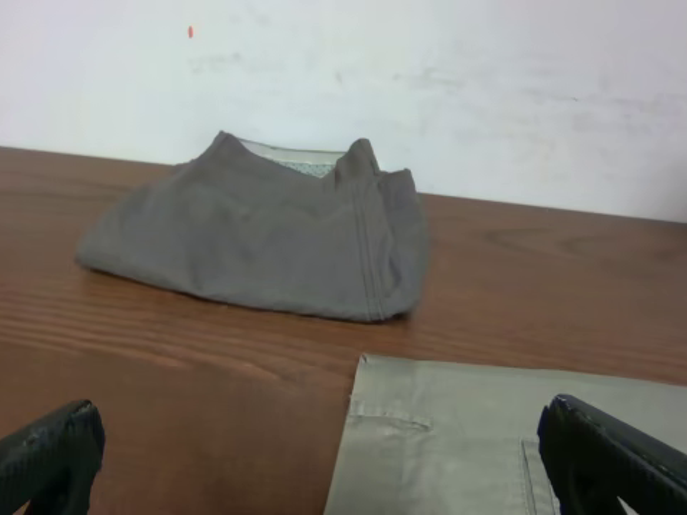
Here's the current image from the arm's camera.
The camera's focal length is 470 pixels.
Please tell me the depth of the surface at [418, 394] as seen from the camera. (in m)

0.324m

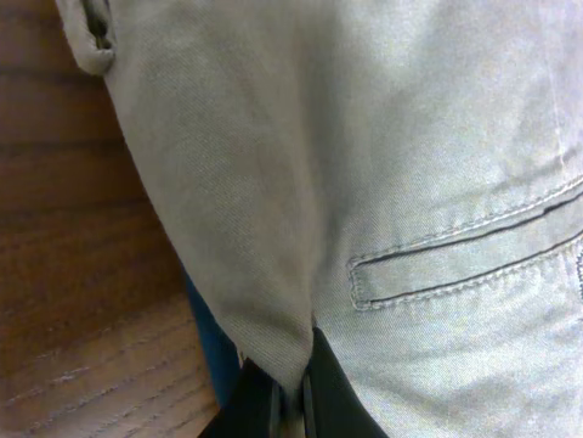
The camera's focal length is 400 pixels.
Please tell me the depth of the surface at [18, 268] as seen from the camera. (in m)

0.091m

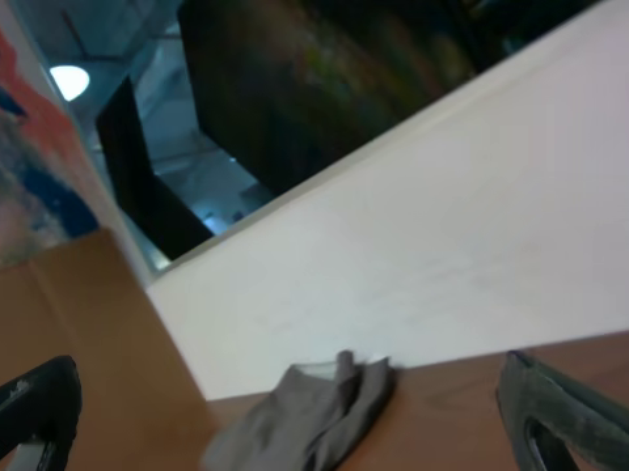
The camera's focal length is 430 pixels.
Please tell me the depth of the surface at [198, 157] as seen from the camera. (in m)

1.353m

